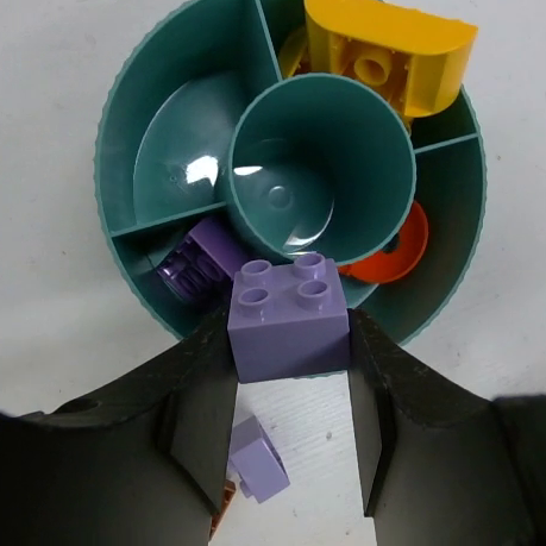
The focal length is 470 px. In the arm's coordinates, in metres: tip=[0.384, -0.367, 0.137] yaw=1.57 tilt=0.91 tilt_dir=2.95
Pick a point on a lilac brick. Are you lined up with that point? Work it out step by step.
Lilac brick: pixel (283, 297)
Spot straight below the gripper: (292, 317)
Error right in the image: about -0.006 m
Error up in the image: about 0.008 m
Image right, in the arm's axes = (cos(yaw), sin(yaw)) = (cos(1.57), sin(1.57)) = (0.001, 1.000)
Image up, in the arm's axes = (-sin(yaw), cos(yaw)) = (-1.000, 0.001)
Move = error right * image right + error up * image up = -0.006 * (0.001, 1.000) + 0.008 * (-1.000, 0.001) = (-0.008, -0.006) m
Goal = tip + move = (0.384, -0.367) + (-0.008, -0.006) = (0.376, -0.373) m
Distance to move = sqrt((-0.008)^2 + (-0.006)^2) = 0.010 m
Lined up (within 0.02 m)? 0.010 < 0.02, so yes
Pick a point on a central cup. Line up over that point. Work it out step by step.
Central cup: pixel (319, 165)
Spot straight below the gripper: (292, 317)
Error right in the image: about 0.029 m
Error up in the image: about 0.066 m
Image right, in the arm's axes = (cos(yaw), sin(yaw)) = (cos(1.57), sin(1.57)) = (0.001, 1.000)
Image up, in the arm's axes = (-sin(yaw), cos(yaw)) = (-1.000, 0.001)
Move = error right * image right + error up * image up = 0.029 * (0.001, 1.000) + 0.066 * (-1.000, 0.001) = (-0.066, 0.029) m
Goal = tip + move = (0.384, -0.367) + (-0.066, 0.029) = (0.318, -0.338) m
Distance to move = sqrt((-0.066)^2 + 0.029^2) = 0.072 m
Lined up already (within 0.02 m)? 0.072 >= 0.02, so no
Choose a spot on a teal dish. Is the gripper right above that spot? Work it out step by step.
Teal dish: pixel (117, 130)
Spot straight below the gripper: (292, 317)
Error right in the image: about -0.059 m
Error up in the image: about 0.069 m
Image right, in the arm's axes = (cos(yaw), sin(yaw)) = (cos(1.57), sin(1.57)) = (0.001, 1.000)
Image up, in the arm's axes = (-sin(yaw), cos(yaw)) = (-1.000, 0.001)
Move = error right * image right + error up * image up = -0.059 * (0.001, 1.000) + 0.069 * (-1.000, 0.001) = (-0.069, -0.059) m
Goal = tip + move = (0.384, -0.367) + (-0.069, -0.059) = (0.315, -0.426) m
Distance to move = sqrt((-0.069)^2 + (-0.059)^2) = 0.091 m
Lined up (within 0.02 m)? 0.091 >= 0.02, so no
